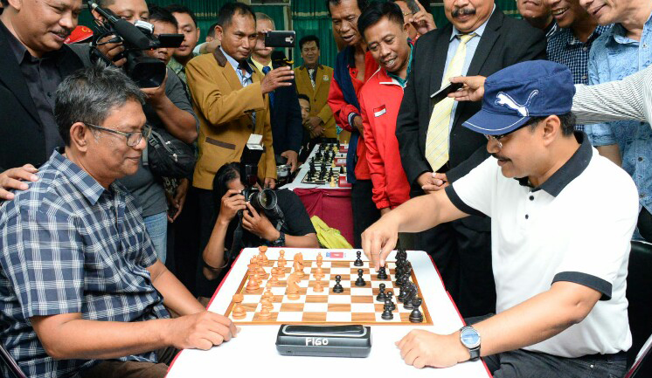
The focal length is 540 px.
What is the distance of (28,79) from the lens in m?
2.09

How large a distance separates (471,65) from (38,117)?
1840mm

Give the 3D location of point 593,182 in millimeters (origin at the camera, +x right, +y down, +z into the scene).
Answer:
(761, -20, 1539)

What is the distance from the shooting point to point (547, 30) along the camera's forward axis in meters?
2.90

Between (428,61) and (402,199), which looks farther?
(402,199)

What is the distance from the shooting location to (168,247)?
3.13 m

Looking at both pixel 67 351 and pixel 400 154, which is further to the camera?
pixel 400 154

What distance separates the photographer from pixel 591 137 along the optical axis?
2.29 meters

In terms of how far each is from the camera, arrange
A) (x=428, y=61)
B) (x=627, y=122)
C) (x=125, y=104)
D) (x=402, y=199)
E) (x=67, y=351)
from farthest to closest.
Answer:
1. (x=402, y=199)
2. (x=428, y=61)
3. (x=627, y=122)
4. (x=125, y=104)
5. (x=67, y=351)

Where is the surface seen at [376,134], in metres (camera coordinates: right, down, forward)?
(0.30, -0.33, 3.22)

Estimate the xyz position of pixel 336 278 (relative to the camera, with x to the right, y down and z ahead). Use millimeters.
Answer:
(37, 305, 1829)

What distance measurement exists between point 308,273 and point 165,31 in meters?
2.11

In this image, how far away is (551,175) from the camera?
1.60 metres

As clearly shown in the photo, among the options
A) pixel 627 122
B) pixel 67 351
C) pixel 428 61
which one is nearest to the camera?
pixel 67 351

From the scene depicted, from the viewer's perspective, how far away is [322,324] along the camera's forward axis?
156 centimetres

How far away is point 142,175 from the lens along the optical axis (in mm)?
2695

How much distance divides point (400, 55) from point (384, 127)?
44cm

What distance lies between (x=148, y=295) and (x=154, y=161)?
1.01 metres

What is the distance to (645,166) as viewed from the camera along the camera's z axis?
2.09 meters

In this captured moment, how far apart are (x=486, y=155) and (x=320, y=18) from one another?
9.02m

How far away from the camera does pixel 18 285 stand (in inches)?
57.6

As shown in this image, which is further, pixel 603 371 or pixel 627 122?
pixel 627 122

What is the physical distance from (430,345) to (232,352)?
510mm
